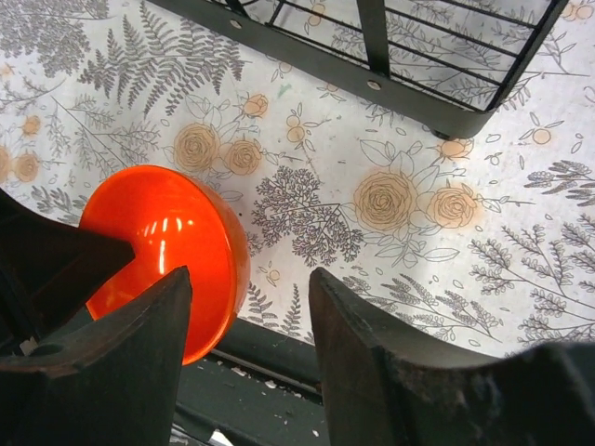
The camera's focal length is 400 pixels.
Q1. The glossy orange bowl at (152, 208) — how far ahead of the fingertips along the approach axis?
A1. 8.7 cm

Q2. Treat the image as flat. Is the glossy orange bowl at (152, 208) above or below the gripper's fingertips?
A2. above

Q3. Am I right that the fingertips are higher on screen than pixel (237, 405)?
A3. yes

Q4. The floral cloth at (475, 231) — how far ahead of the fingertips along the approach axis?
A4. 7.5 cm

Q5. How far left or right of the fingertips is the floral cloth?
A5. right 14.0 cm

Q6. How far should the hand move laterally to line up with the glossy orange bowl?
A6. left 6.0 cm

